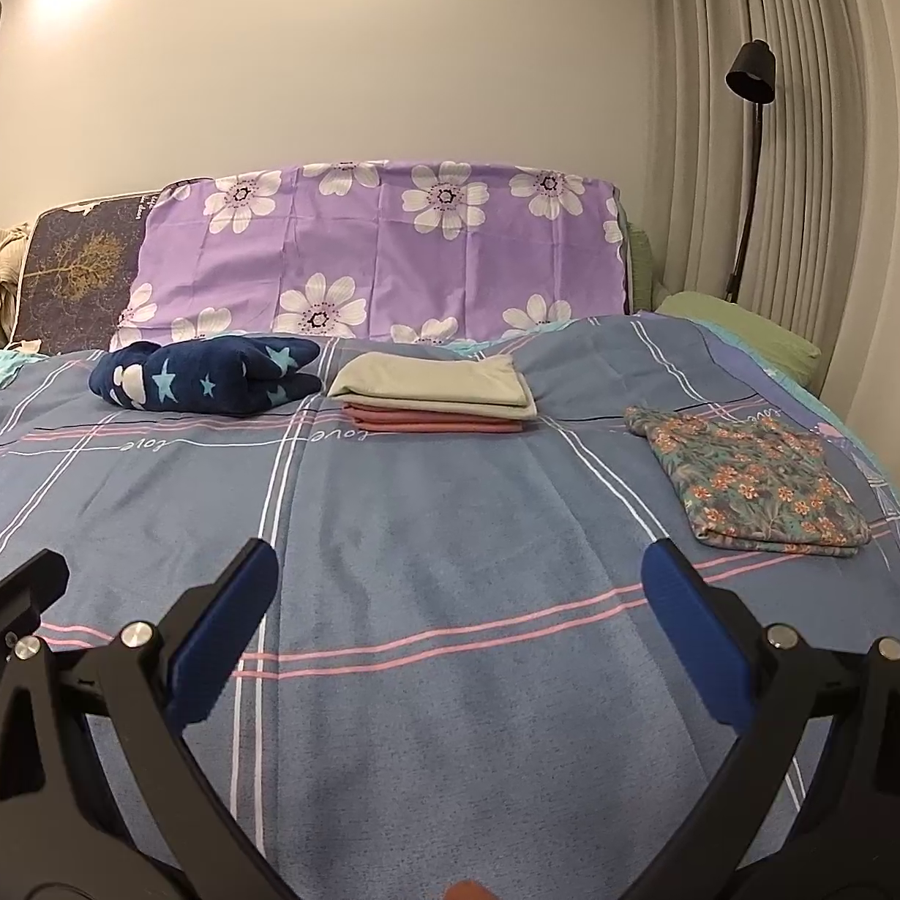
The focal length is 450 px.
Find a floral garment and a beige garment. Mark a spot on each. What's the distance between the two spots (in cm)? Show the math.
Floral garment: pixel (756, 485), depth ≈ 36.2 cm
Beige garment: pixel (487, 386), depth ≈ 53.1 cm
Gap in the image plane ≈ 27.2 cm
Depth gap = 53.1 - 36.2 = 16.9 cm
Total distance = √(gap in the image plane² + depth gap²) = √(27.2² + 16.9²) = 32.0 cm
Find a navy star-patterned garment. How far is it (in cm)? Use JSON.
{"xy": [227, 373], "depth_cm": 49.2}
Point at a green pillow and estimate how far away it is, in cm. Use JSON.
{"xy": [780, 346], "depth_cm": 78.0}
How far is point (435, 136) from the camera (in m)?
1.215
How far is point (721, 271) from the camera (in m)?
1.160
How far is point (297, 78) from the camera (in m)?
1.057
